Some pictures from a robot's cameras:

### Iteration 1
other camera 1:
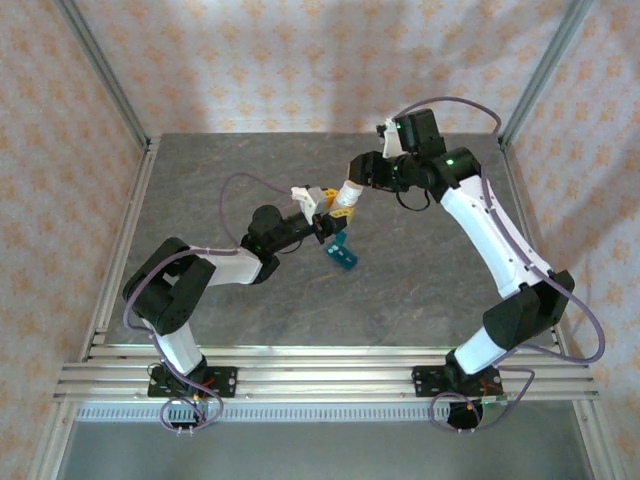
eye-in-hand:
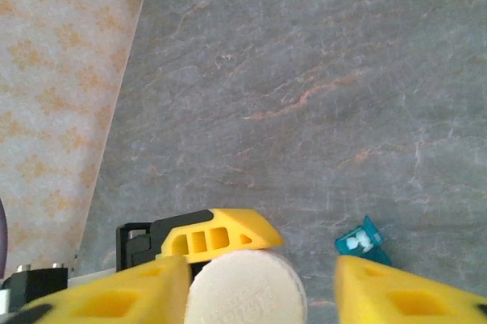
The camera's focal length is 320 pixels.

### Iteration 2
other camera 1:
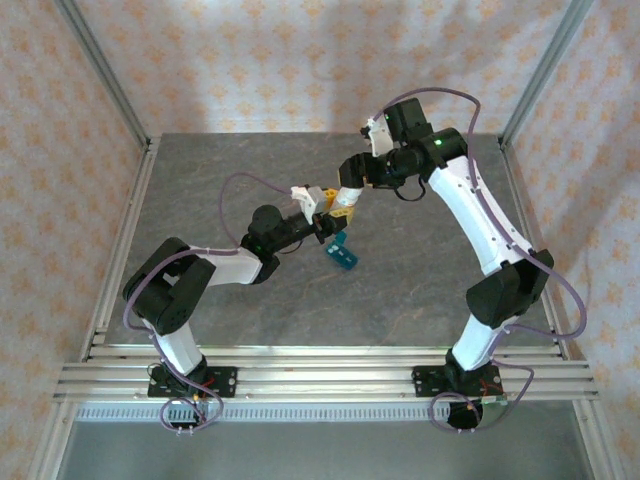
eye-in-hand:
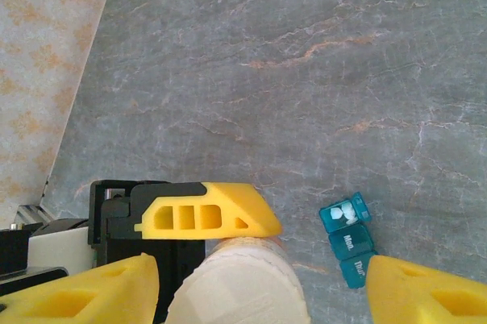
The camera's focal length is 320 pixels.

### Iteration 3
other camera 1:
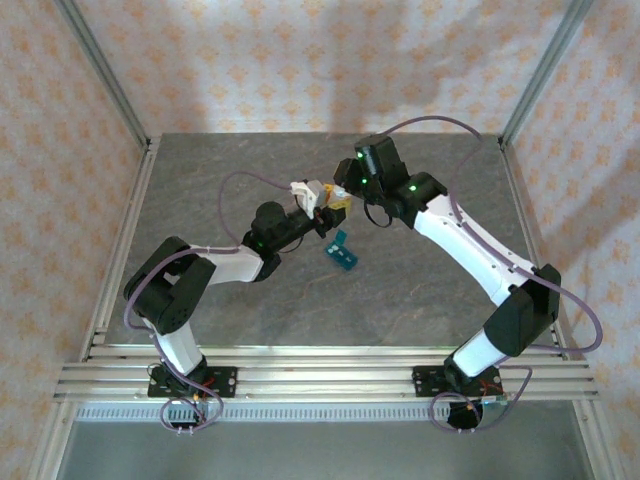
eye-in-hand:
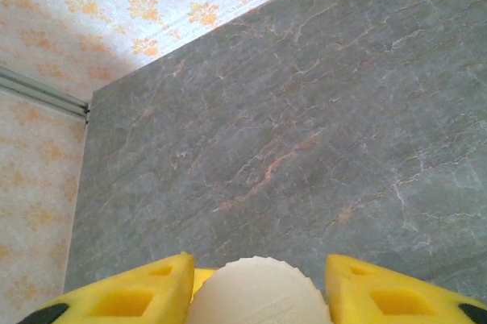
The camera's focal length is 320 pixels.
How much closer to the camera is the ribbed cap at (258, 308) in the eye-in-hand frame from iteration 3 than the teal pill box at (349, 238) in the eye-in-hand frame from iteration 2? 9.7 inches
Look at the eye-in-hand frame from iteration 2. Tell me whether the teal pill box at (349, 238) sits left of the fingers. no
